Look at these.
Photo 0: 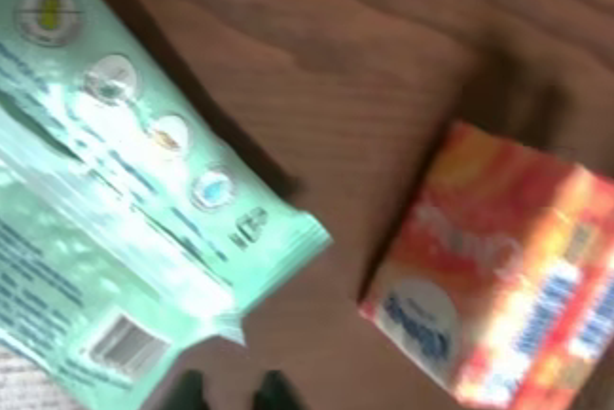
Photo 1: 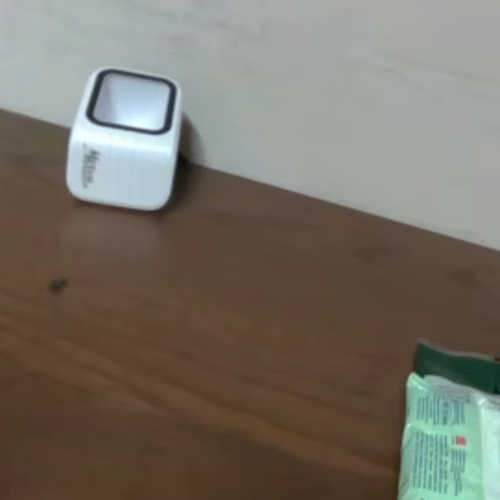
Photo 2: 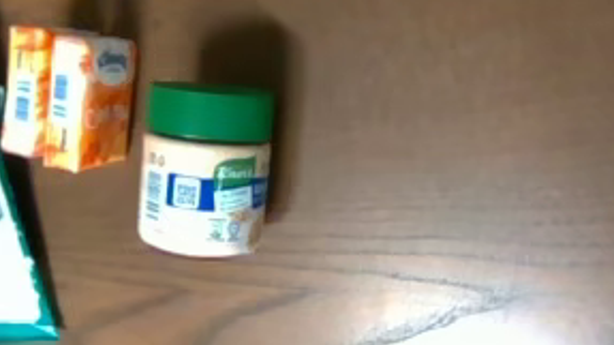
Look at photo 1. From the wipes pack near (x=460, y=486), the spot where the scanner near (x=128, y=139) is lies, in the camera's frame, 20.5 cm to the left, 20.9 cm up and 20.3 cm forward.
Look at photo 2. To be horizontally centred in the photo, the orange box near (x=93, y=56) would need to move right.
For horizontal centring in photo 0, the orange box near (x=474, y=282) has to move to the left.
